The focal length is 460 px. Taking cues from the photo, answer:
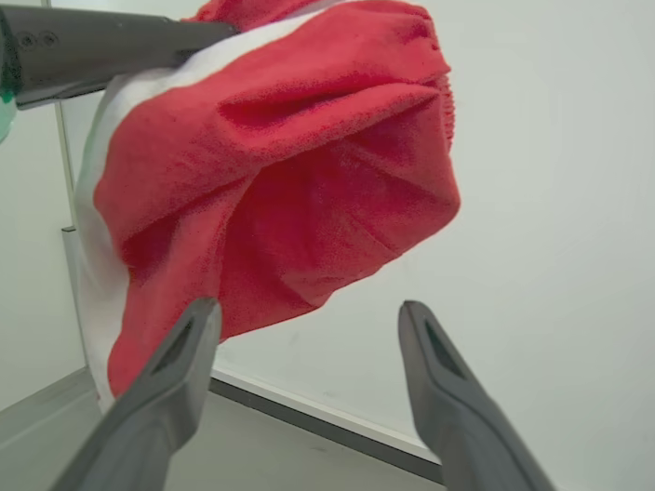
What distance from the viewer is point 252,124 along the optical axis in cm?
13.4

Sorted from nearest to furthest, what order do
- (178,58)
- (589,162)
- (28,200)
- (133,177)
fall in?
(133,177) → (178,58) → (589,162) → (28,200)

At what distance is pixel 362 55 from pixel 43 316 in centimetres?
87.7

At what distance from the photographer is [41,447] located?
82.7 centimetres

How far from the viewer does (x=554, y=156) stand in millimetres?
577

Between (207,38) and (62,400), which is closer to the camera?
(207,38)

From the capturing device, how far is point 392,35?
152mm

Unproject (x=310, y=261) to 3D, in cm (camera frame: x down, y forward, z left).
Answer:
(0.6, 17.0, 0.7)

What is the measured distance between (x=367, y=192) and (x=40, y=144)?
2.702ft

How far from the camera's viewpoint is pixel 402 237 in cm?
17.2

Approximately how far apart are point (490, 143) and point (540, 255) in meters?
0.16

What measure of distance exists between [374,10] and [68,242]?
2.759ft

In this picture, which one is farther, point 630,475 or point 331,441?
point 331,441

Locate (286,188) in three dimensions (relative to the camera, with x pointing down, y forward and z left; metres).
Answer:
(-0.021, 0.166, 0.015)

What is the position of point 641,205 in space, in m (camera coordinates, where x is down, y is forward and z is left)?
(-0.046, 0.543, -0.368)

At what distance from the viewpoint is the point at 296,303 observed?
0.18 metres

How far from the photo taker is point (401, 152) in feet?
0.53

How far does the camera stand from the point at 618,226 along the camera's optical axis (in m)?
0.56

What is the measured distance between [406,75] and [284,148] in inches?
2.01

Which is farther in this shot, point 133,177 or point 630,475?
point 630,475

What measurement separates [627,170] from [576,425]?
35.8cm

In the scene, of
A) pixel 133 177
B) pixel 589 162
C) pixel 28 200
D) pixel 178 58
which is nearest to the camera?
pixel 133 177

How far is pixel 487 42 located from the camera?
1.921 feet
